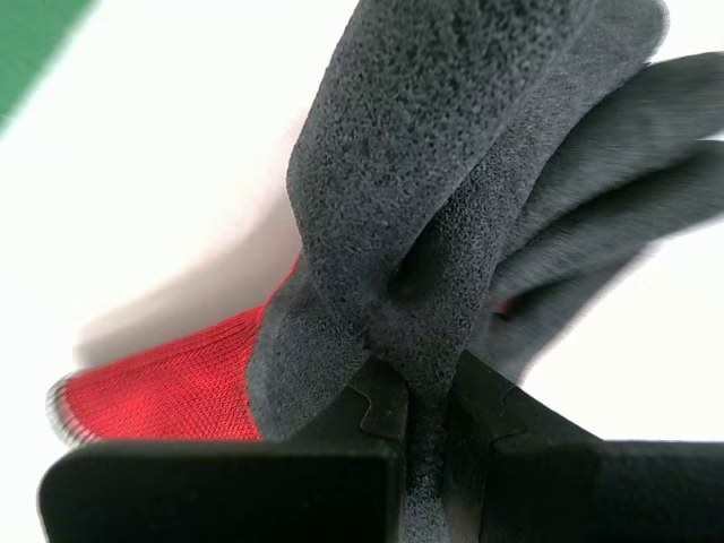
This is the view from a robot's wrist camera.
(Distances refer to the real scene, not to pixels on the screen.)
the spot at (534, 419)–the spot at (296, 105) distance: 10cm
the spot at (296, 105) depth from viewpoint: 13cm
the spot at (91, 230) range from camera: 13cm
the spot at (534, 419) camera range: 6cm
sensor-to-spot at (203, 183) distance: 13cm
